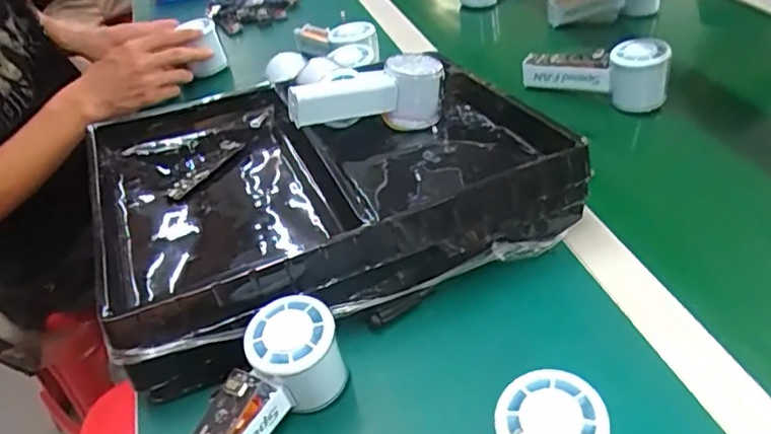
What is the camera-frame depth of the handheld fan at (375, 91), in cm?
58.8
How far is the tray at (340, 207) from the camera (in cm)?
54.7
